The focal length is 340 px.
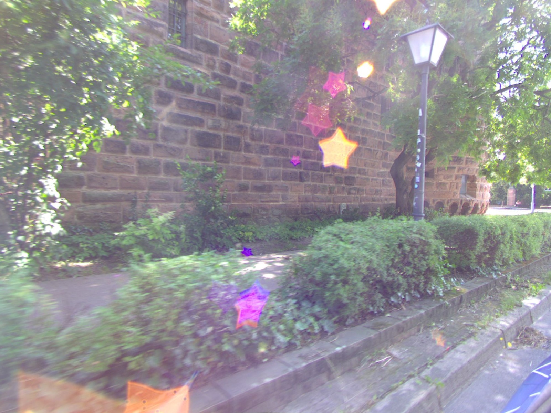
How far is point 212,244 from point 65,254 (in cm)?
269

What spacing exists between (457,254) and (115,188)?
7.10 m

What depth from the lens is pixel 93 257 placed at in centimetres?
615

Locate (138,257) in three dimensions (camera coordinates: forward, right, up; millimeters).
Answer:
(6177, -2490, -894)

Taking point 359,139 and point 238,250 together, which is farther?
point 359,139

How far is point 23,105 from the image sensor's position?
454 centimetres

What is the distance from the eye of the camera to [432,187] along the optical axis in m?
17.1

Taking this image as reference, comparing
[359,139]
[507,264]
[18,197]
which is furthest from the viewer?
[359,139]

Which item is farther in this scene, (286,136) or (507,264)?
(286,136)

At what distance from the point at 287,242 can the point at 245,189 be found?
2592 mm

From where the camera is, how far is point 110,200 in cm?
783

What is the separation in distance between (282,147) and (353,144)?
4.14m

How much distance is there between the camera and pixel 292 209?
39.2 feet

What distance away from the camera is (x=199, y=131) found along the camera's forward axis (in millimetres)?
9278

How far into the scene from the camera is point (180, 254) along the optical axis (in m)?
6.55

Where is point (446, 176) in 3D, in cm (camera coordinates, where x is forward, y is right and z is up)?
(1709, 847, 142)

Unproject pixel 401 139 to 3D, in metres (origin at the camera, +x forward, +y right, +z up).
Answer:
(6.45, 2.36, 1.21)

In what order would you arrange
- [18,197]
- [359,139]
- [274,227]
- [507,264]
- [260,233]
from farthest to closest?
[359,139] → [274,227] → [260,233] → [507,264] → [18,197]

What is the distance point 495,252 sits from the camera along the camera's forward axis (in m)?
5.57

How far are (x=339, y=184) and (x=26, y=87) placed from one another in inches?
444

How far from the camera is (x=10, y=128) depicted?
4.41 m

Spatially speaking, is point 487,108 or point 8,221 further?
point 487,108

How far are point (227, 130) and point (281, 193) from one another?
2.87 m
